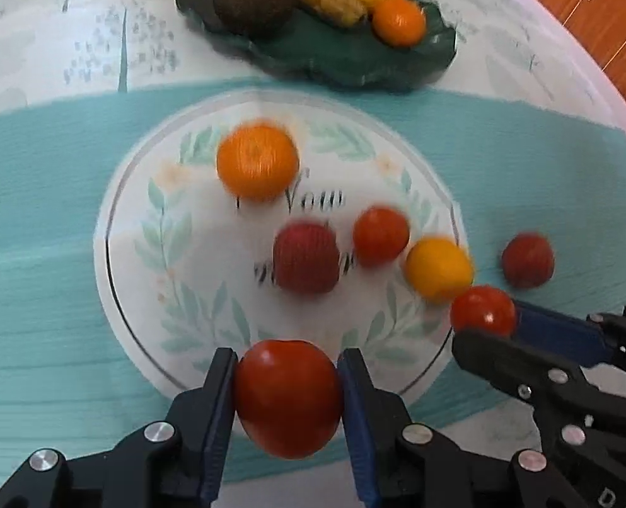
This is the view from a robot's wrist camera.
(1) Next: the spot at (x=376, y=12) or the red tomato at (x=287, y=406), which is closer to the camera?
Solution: The red tomato at (x=287, y=406), it seems.
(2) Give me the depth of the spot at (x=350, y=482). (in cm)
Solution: 15.0 cm or so.
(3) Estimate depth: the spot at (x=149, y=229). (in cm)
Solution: Somewhere near 17.8 cm.
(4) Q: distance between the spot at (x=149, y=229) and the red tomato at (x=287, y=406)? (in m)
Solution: About 0.120 m.
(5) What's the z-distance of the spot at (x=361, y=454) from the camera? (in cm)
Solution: 8.0 cm from the camera.
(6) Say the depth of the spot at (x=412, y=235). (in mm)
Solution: Roughly 213 mm from the viewpoint.
